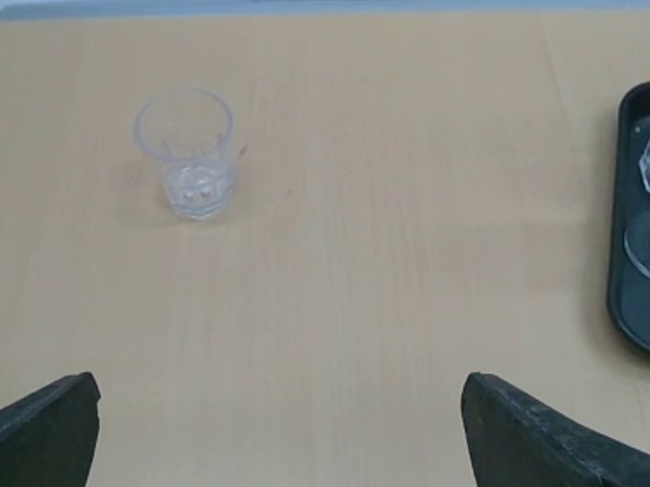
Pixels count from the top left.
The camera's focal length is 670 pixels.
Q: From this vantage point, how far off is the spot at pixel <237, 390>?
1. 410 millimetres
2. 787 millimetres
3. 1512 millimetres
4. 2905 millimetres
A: 1
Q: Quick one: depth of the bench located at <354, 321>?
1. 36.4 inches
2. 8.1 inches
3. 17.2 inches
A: 3
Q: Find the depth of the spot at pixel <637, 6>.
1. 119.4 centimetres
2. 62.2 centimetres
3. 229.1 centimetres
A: 2
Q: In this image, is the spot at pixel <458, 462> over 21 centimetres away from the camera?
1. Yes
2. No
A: 1
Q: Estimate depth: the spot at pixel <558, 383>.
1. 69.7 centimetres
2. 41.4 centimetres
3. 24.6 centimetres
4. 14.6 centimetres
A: 2
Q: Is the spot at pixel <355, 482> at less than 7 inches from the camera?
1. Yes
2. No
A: 2
